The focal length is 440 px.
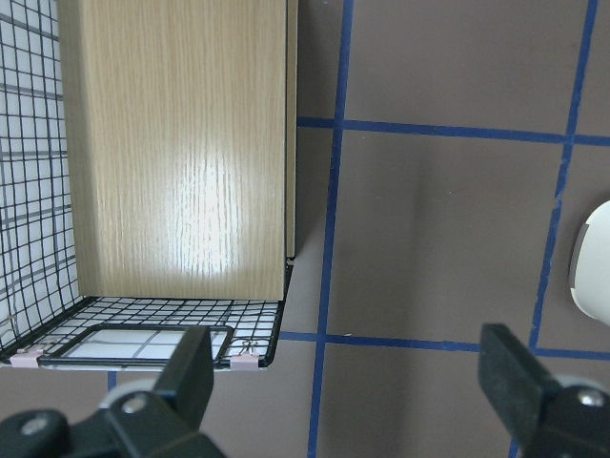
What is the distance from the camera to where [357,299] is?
490 millimetres

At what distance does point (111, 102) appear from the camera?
1.277 ft

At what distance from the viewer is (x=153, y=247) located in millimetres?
411

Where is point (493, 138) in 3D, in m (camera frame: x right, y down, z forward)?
(0.196, -0.095, 0.470)

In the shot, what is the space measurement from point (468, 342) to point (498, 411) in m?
0.395

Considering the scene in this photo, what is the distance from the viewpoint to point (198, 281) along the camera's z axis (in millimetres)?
429

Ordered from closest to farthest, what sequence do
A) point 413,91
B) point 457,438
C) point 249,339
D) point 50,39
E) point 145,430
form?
1. point 145,430
2. point 249,339
3. point 50,39
4. point 413,91
5. point 457,438

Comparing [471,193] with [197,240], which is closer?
[197,240]

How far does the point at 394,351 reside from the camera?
498mm

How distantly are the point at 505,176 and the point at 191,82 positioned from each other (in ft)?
1.099

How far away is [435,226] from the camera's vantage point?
0.481 meters

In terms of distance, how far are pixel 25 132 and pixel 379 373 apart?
42.3 centimetres

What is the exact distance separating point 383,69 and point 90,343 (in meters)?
0.379

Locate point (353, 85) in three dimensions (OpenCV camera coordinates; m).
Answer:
(0.046, -0.150, 0.464)

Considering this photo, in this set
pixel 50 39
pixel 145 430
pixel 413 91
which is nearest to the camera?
pixel 145 430

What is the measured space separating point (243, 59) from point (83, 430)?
14.57 inches

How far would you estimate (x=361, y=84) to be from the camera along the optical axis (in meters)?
0.464

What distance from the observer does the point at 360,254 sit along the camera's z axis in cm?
48.4

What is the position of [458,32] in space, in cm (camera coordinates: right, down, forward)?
(15.6, -20.3, 45.8)

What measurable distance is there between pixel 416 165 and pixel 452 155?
3.9 centimetres

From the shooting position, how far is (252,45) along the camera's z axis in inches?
15.97

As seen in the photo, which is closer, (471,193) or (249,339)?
(249,339)

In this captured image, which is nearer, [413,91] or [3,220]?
[3,220]
